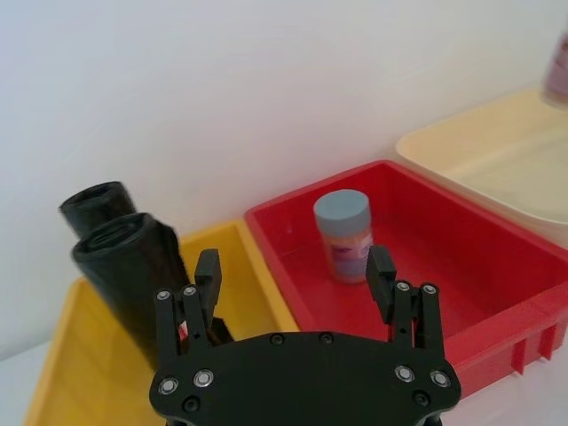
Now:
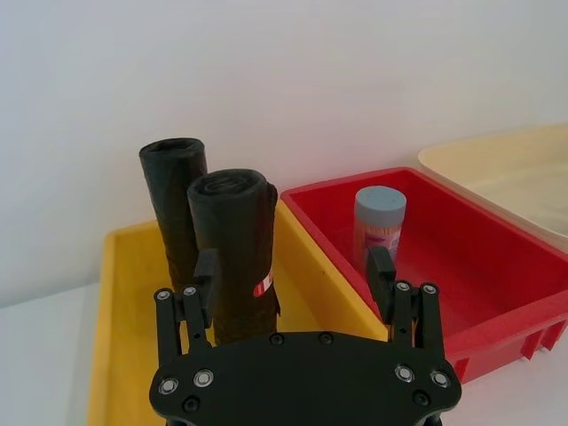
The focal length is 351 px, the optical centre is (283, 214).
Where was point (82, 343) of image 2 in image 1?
hidden
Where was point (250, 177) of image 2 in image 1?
[141, 220]
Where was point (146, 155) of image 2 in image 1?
[65, 209]
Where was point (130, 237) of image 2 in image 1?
hidden
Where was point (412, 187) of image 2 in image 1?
[390, 182]
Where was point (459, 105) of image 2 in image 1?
[439, 79]
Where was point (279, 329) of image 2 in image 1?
hidden
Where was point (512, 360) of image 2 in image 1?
[502, 376]
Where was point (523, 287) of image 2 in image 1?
[513, 286]
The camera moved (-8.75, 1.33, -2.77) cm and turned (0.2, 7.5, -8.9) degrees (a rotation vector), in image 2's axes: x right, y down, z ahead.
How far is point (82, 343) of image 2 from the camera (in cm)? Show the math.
In image 1: hidden, so can't triangulate
Depth by eye ≈ 31.1 cm
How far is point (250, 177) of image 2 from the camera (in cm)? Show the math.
In image 1: (141, 220)
Lens distortion: small
Without the rotation = (141, 220) rotated by (-0.2, -7.5, 8.9) degrees = (85, 194)
Disparity in x = 85 − 250 = -165 px
Pixels from centre = 85 − 283 = -198 px
Depth = (focal length × move right − pixels from centre × move ahead) ÷ disparity = (351 × (-8.75) − (-198) × (-2.77)) ÷ (-165) = (-3071.25 − 548.46) ÷ (-165) = -3619.71 ÷ (-165) = 21.9 cm
